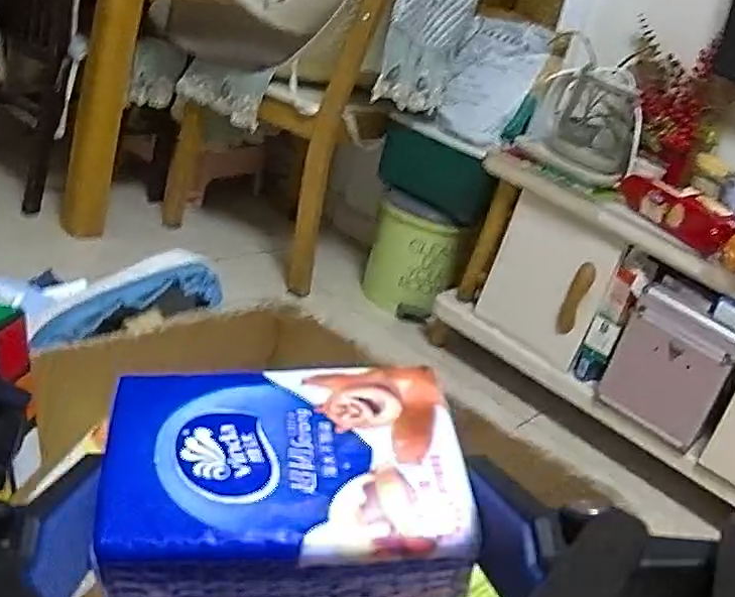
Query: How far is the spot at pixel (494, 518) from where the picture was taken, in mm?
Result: 112mm
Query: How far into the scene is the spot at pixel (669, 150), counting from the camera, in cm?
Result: 138.6cm
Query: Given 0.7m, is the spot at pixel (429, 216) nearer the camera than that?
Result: no
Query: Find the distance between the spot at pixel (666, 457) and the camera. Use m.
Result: 1.275m
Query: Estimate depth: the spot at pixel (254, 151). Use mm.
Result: 2056mm
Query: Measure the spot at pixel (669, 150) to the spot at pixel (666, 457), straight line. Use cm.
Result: 58.8cm
